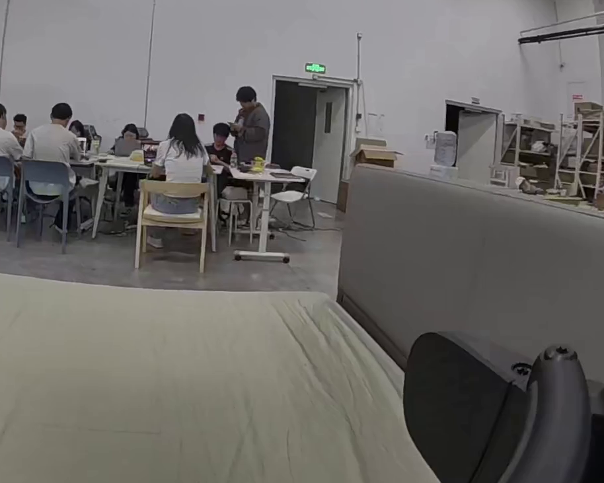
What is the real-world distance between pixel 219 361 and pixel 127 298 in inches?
18.51

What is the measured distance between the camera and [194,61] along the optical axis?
5270 millimetres

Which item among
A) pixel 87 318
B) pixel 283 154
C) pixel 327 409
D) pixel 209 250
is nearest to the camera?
pixel 327 409

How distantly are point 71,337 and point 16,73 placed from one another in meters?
5.856

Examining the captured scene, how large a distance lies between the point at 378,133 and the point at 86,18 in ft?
18.045

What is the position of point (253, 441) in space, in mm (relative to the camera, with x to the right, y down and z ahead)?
(-72, 406, 703)

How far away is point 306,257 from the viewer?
3.694m

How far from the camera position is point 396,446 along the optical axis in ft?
2.411

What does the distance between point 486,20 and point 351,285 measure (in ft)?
28.442

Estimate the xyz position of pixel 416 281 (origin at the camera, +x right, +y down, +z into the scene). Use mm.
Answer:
(311, 115, 1009)

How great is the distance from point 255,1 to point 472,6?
5.109m

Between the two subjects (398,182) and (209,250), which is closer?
(398,182)

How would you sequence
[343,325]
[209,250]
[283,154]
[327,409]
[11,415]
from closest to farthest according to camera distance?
1. [11,415]
2. [327,409]
3. [343,325]
4. [209,250]
5. [283,154]

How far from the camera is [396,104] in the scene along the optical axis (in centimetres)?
676.3

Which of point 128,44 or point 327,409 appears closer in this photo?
point 327,409

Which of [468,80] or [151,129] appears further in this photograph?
[468,80]

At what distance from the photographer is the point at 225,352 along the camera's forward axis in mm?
1004

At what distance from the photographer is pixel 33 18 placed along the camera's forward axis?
4097 mm

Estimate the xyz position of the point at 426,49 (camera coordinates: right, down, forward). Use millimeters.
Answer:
(2698, -3588, 6722)

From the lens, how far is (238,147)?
13.627ft

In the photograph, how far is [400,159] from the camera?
6.943 meters

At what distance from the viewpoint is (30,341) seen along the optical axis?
810mm

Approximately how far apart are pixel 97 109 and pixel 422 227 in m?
5.602
